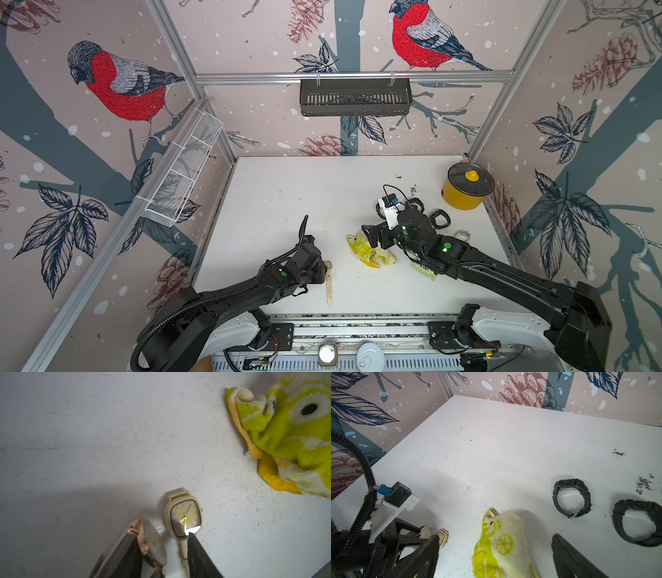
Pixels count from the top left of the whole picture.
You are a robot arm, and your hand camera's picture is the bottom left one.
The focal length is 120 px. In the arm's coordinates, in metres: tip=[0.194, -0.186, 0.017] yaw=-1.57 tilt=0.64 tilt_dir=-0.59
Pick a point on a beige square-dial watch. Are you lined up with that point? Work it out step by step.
Beige square-dial watch: at (184, 518)
Going straight down, the gripper lands at: (161, 534)
Error right in the image ≈ 0.018 m
Error up in the image ≈ 0.013 m
Image right, in the arm's axes = (cos(yaw), sin(yaw)) = (cos(-1.57), sin(-1.57)) = (0.001, -1.000)
Image up, in the arm's axes = (-sin(yaw), cos(yaw)) = (1.000, 0.001)
Move = error right × image right + error up × image up = 0.018 × (0.001, -1.000) + 0.013 × (1.000, 0.001) = (0.013, -0.018) m
New position = tip + move = (0.194, -0.186) + (0.013, -0.018) = (0.207, -0.204) m
Length of the move = √(0.013² + (-0.018)²) = 0.022 m
Lined up (within 0.02 m)? 0.022 ≥ 0.02, so no
